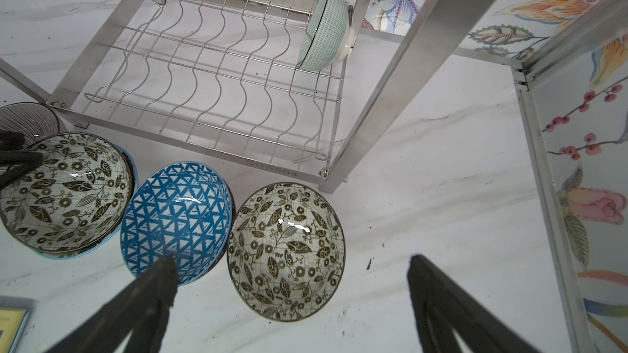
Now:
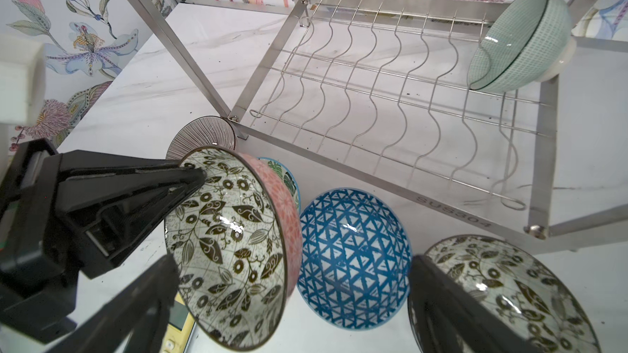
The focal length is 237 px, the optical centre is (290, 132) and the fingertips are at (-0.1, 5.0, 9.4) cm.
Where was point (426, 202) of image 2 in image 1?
[253, 164]
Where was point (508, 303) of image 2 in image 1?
[309, 229]
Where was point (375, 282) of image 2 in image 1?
[212, 242]
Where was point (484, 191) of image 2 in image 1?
[299, 149]
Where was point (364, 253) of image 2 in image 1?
[206, 219]
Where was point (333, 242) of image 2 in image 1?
[178, 216]
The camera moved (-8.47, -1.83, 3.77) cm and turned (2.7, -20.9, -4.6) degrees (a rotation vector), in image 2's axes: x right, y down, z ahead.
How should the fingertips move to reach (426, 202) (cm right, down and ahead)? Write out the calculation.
Same point in image 1: (253, 164)
Lens distortion: small
Without the rotation = (253, 164) rotated by (-2.7, 20.9, 4.6) degrees = (337, 176)
Disparity in x = 337 − 426 = -89 px
Pixels from centre = 337 − 290 = 47 px
Depth = (focal length × move right − pixels from centre × move ahead) / disparity = (237 × (-8.47) − 47 × 3.77) / (-89) = (-2007.39 − 177.19) / (-89) = -2184.58 / (-89) = 24.5 cm
Right of the camera ≈ 14.0 cm
Down from the camera ≈ 6.8 cm
From the fingertips = (right, down, depth) − fingertips = (14.0, 6.8, 24.5) − (-0.1, 5.0, 9.4) = (14.1, 1.8, 15.1) cm
Between the fingers? no
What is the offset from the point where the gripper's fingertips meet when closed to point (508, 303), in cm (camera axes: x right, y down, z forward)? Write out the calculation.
Same point in image 1: (309, 229)
Lens distortion: small
Without the rotation = (309, 229) rotated by (-2.7, 20.9, 4.6) degrees = (395, 258)
Disparity in x = 395 − 508 = -113 px
Pixels from centre = 395 − 290 = 105 px
Depth = (focal length × move right − pixels from centre × move ahead) / disparity = (237 × (-8.47) − 105 × 3.77) / (-113) = (-2007.39 − 395.85) / (-113) = -2403.24 / (-113) = 21.3 cm
Right of the camera ≈ 19.7 cm
Down from the camera ≈ 14.4 cm
From the fingertips = (right, down, depth) − fingertips = (19.7, 14.4, 21.3) − (-0.1, 5.0, 9.4) = (19.8, 9.4, 11.9) cm
Between the fingers? no
